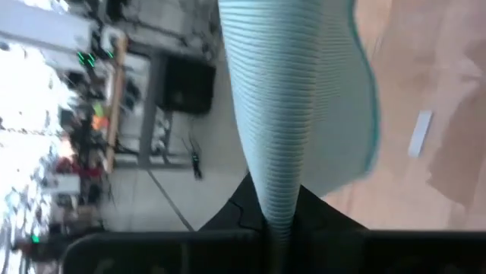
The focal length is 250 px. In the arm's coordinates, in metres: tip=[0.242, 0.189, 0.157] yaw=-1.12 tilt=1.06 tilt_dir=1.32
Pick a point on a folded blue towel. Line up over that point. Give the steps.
Folded blue towel: pixel (275, 199)
Spot straight below the gripper: (419, 189)
Offset right in the picture ~ 0.028 m (measured in the arm's xy plane; from this camera angle, the point appears left of the landing spot)
Offset up in the picture ~ -0.008 m
Picture right, in the arm's axes = (cos(yaw), sin(yaw)) = (cos(-1.12), sin(-1.12)) = (0.436, -0.900)
Picture up, in the arm's axes = (-sin(yaw), cos(yaw)) = (0.900, 0.436)
Move = offset right * picture right + offset up * picture up = 0.028 * (0.436, -0.900) + (-0.008) * (0.900, 0.436) = (0.005, -0.029) m
New position = tip + move = (0.242, 0.189) + (0.005, -0.029) = (0.247, 0.160) m
Length of the move = sqrt(0.005**2 + (-0.029)**2) = 0.029 m
Lined up to begin with (within 0.02 m)? 0.029 >= 0.02, so no
